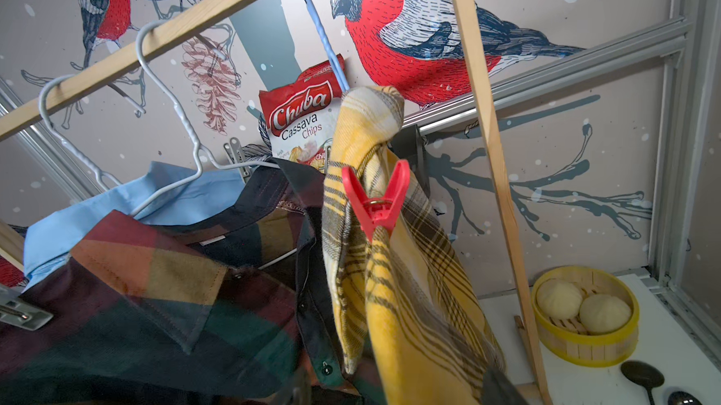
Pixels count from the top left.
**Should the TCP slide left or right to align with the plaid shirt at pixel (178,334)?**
left

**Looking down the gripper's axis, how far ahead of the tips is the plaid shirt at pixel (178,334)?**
~3.3 in

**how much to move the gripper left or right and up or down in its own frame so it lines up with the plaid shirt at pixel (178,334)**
left 6.3 in, then down 2.8 in

